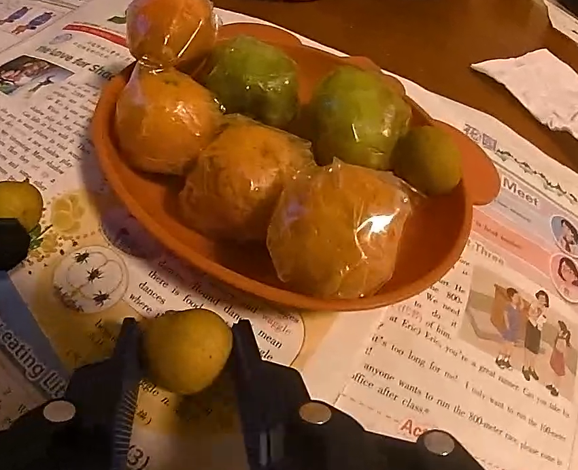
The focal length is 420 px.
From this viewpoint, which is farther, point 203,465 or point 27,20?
point 27,20

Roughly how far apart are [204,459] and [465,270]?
0.123m

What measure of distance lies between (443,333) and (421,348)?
0.48 inches

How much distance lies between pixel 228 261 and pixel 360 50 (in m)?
0.197

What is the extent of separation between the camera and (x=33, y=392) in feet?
0.344

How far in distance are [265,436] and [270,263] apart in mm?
66

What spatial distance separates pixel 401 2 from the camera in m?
0.342

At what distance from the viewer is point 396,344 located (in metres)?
0.139

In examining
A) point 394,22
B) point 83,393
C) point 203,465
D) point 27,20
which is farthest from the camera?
point 394,22

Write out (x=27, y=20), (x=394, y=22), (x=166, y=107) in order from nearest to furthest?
(x=166, y=107) → (x=27, y=20) → (x=394, y=22)

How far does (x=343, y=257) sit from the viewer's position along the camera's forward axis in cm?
10.5

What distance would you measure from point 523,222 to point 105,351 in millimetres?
195

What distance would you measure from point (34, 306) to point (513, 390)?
7.02 inches

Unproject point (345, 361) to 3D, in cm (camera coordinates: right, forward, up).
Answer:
(2.0, 13.2, -4.1)

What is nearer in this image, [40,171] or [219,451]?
[219,451]

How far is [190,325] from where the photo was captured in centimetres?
10.7

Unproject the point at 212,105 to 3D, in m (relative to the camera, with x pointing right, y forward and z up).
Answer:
(-0.026, 0.145, 0.047)

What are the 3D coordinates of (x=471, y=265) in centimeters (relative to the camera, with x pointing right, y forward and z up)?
(7.9, 16.7, -1.3)

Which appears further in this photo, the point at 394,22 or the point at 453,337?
the point at 394,22

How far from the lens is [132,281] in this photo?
135 mm

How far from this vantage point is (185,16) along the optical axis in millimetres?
145

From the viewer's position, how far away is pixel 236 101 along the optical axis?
156 millimetres

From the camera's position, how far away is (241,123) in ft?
0.461
